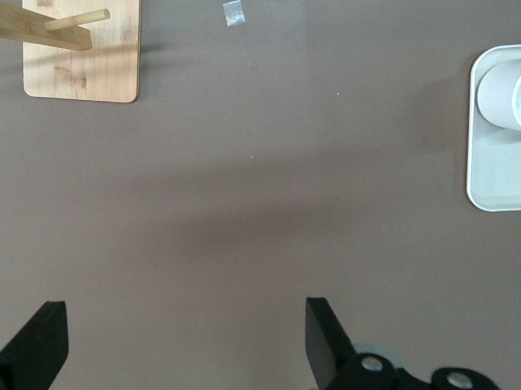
### in the cam frame, jaws up or down toward the rack at (80, 39)
Up.

### How far to the left or right of where the gripper is pointing is the rack at (80, 39)?
15.8 cm to the left.

### What advance is still needed to bring the fingertips level with the rack at (80, 39)?
36.0 cm.

